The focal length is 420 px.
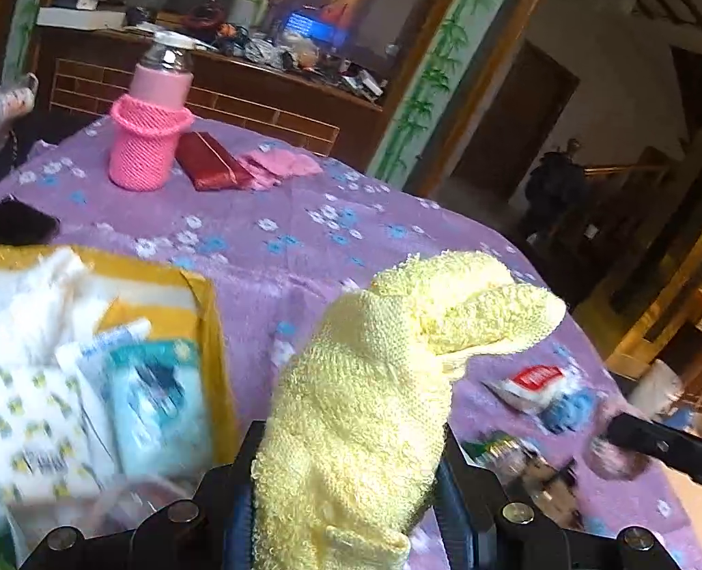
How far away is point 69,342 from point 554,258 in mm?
3391

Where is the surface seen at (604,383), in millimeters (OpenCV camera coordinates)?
(389, 142, 544)

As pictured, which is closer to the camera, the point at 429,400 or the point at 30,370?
the point at 429,400

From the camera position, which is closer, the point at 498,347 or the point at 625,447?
the point at 498,347

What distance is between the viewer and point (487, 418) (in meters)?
0.372

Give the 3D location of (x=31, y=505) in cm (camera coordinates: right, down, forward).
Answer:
(-13.8, 9.0, 12.2)

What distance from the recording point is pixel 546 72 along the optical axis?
3958 millimetres

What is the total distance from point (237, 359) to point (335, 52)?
1277mm

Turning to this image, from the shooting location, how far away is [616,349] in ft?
6.486

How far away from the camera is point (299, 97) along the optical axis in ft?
3.859

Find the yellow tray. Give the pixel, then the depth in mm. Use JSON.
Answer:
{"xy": [212, 329], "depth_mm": 270}

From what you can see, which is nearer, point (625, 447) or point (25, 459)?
point (25, 459)

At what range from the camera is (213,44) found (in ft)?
3.522

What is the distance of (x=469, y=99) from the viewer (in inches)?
50.45

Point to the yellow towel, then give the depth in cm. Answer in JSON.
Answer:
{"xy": [381, 390], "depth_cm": 8.8}

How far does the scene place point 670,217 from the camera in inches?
70.07

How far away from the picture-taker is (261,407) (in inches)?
10.90

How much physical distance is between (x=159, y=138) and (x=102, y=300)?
0.224m

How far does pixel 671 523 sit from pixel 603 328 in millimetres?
2037
